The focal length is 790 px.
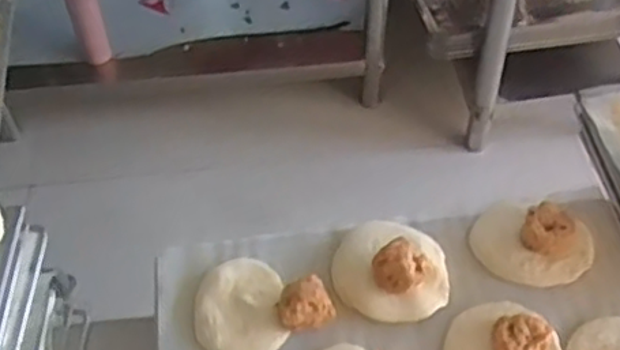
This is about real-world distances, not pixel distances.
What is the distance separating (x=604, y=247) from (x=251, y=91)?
1234 millimetres

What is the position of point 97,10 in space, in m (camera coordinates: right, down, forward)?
(-0.438, -0.340, 1.627)

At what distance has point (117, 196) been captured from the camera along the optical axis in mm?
1729

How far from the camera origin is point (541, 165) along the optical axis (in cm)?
167.9

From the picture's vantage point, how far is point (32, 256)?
2.104ft

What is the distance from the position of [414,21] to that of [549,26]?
28.1 centimetres

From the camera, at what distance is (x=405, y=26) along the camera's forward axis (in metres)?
1.715

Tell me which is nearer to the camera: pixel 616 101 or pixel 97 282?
pixel 616 101

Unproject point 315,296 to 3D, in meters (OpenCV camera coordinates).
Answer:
(0.004, 0.094, 0.615)

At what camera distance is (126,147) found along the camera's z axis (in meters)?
1.888

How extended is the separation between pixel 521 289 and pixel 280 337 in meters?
0.199

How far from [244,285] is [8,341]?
184 millimetres

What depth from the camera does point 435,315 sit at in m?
0.634

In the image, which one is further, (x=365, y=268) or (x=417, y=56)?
(x=417, y=56)

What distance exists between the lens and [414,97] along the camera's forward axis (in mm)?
1794

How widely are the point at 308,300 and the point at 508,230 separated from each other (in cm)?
18.4

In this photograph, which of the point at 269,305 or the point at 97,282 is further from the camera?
the point at 97,282

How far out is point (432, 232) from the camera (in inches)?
27.04

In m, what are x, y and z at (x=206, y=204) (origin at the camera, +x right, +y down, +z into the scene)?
(-0.234, 0.068, 1.797)

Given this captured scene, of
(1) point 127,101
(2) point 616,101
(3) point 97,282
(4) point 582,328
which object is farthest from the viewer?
(1) point 127,101

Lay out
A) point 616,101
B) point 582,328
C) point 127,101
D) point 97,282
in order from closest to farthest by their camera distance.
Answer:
point 582,328 → point 616,101 → point 97,282 → point 127,101

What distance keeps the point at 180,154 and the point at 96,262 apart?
29.8 centimetres

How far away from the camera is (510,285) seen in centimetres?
65.0
